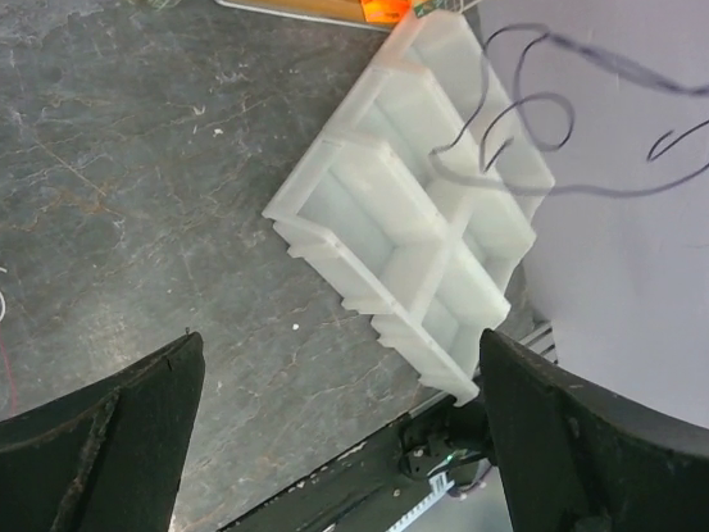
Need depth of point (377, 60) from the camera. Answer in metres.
Approximately 0.573 m.
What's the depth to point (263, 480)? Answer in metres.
Approximately 0.473 m.
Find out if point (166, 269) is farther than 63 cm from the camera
No.
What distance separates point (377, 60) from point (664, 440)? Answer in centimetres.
Approximately 56.3 cm.
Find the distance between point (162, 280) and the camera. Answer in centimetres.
Approximately 42.3 cm.
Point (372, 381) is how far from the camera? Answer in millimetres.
Approximately 579 mm.
